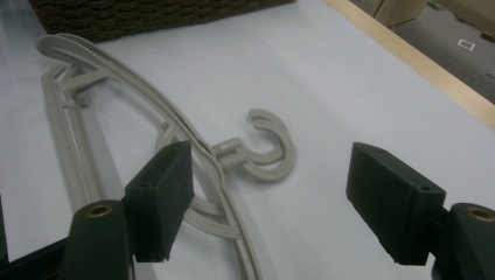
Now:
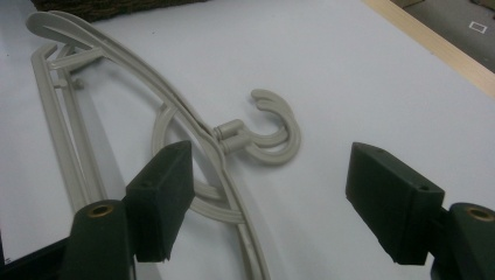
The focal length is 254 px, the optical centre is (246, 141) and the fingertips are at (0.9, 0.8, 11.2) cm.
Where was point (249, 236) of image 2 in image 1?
[247, 250]
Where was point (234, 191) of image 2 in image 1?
[232, 207]
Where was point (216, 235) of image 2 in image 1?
[215, 250]
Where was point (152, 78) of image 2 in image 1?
[154, 98]
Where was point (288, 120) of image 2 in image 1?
[284, 139]
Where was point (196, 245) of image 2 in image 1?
[196, 261]
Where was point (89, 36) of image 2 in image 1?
[95, 57]
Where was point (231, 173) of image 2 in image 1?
[230, 190]
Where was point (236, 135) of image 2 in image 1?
[234, 153]
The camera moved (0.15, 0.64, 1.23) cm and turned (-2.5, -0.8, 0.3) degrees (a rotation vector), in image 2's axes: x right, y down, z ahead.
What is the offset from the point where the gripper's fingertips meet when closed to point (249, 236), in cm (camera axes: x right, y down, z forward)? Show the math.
Match in image 1: (247, 250)
Lens distortion: small
With the camera's turn undone = (247, 250) rotated by (2.5, 0.8, -0.3) degrees = (251, 237)
Parallax in x = 251 - 249 = 2 px, too small to triangulate
Depth ≈ 19.1 cm
Right of the camera = (x - centre x) × depth / focal length = (249 - 246) × 19.1 / 254 = 0.2 cm
Down from the camera = (y - centre y) × depth / focal length = (236 - 141) × 19.1 / 254 = 7.1 cm
Offset = (right, down, depth) - fingertips = (0.2, 7.1, 19.1) - (0.9, 0.8, 11.2) = (-0.7, 6.3, 7.9) cm
Is that point where the fingertips would close? no
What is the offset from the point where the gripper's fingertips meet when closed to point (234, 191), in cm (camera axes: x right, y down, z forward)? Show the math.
Match in image 1: (232, 207)
Lens distortion: small
With the camera's turn undone = (232, 207) rotated by (2.5, 0.8, -0.3) degrees = (236, 195)
Parallax in y = 195 - 191 = 4 px, too small to triangulate
Depth ≈ 20.3 cm
Right of the camera = (x - centre x) × depth / focal length = (234 - 246) × 20.3 / 254 = -1.0 cm
Down from the camera = (y - centre y) × depth / focal length = (191 - 141) × 20.3 / 254 = 4.0 cm
Offset = (right, down, depth) - fingertips = (-1.0, 4.0, 20.3) - (0.9, 0.8, 11.2) = (-1.9, 3.2, 9.1) cm
Is that point where the fingertips would close? no
